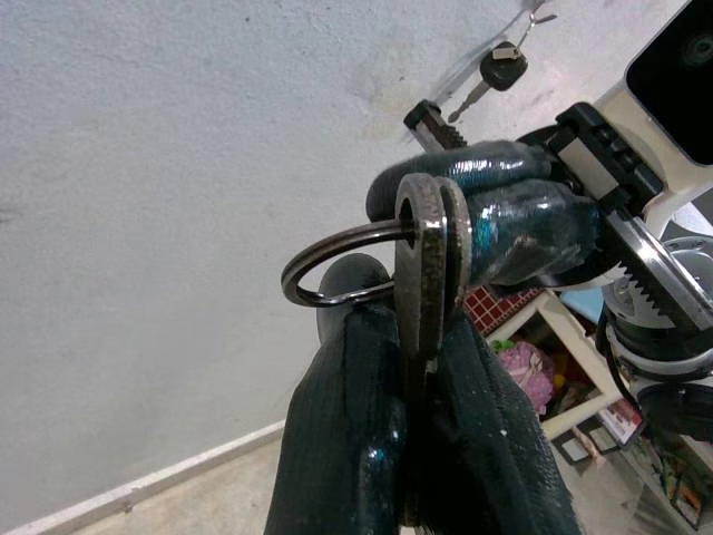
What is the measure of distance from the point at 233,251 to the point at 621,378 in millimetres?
311

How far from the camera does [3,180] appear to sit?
0.230 meters

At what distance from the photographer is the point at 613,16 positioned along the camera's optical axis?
1.567 feet

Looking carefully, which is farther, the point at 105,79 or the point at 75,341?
the point at 75,341

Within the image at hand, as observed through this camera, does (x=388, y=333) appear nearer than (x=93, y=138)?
Yes

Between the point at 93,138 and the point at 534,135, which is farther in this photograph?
the point at 93,138

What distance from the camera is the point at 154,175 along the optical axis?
282mm

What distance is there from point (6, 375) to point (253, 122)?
269mm

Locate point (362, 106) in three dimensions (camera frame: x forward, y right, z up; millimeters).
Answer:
(350, 1, 125)

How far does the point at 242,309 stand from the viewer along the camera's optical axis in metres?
0.480

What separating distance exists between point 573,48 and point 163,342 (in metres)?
0.514

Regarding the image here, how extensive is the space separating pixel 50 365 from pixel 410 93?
1.195ft

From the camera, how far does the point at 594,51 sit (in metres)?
0.508

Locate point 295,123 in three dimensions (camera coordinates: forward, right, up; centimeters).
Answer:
(32.1, -4.6, 10.3)

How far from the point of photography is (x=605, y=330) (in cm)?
28.1

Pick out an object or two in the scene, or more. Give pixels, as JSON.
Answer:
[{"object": "metal ring", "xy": [323, 262]}]

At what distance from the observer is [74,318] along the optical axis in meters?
0.337

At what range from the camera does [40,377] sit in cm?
36.7
